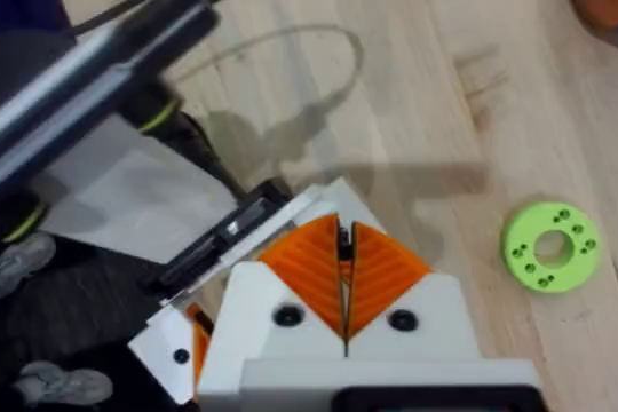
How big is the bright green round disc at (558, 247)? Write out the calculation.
Actual span ≈ 9.0 cm
Opposite edges: (504, 247), (600, 247)
Apparent span = 600 − 504 = 96 px
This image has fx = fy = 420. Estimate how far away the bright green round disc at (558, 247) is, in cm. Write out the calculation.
Distance = focal length × actual span / apparent span = 420 × 9.0 / 96 = 39.4 cm
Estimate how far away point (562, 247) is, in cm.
41.6
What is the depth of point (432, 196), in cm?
42.4
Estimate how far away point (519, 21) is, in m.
0.405
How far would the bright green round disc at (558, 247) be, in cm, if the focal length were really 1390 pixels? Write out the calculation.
Distance = focal length × actual span / apparent span = 1390 × 9.0 / 96 = 130.3 cm
